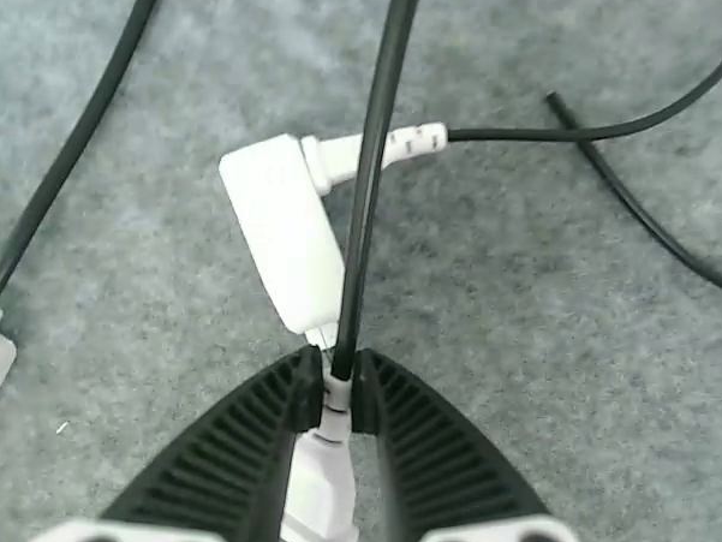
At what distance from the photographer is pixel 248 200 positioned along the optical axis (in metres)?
0.137

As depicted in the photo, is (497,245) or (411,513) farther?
(497,245)

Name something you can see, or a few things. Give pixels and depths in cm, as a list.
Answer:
- white plug [322, 499]: 13.1 cm

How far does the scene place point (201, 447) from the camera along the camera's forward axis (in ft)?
0.308

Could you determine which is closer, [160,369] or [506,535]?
[506,535]

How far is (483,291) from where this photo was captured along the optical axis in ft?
0.546

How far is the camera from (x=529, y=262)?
16.6 centimetres

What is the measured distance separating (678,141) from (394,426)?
0.131 metres

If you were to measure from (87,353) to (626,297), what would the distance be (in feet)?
0.547

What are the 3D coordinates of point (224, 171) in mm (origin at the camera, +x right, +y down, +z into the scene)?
(-35, -25, 138)

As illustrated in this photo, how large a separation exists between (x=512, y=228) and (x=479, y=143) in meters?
0.028

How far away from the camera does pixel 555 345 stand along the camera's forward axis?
6.55 inches

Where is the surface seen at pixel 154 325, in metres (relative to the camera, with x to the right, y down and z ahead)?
(-0.063, 0.017, 0.168)

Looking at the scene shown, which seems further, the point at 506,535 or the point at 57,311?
the point at 57,311

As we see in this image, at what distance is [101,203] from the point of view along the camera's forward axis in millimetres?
168

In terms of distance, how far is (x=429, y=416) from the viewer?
10.4 centimetres

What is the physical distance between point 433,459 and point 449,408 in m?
0.014

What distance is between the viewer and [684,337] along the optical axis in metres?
0.166
